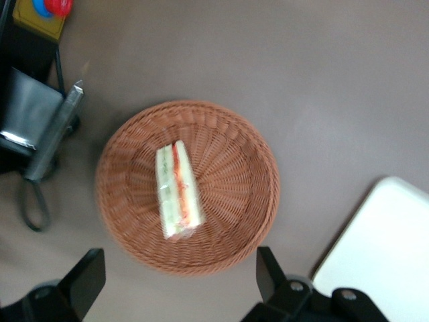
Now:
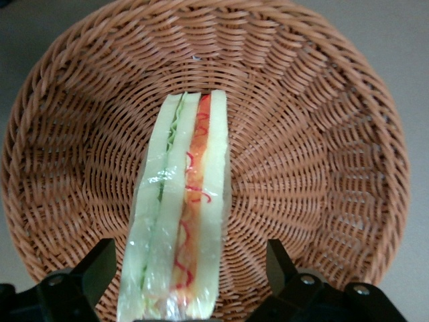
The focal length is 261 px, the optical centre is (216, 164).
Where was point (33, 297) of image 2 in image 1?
on the gripper
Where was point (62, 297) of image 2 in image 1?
on the gripper
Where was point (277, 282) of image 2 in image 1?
on the gripper
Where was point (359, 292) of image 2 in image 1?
on the gripper
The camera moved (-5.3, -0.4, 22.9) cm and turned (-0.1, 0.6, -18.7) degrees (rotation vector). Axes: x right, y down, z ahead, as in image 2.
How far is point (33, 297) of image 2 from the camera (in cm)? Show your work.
In image 1: it moves with the camera, so can't triangulate
Depth by eye: about 9.6 cm
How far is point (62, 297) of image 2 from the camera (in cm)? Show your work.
In image 1: it moves with the camera, so can't triangulate
Depth by eye: about 9.4 cm
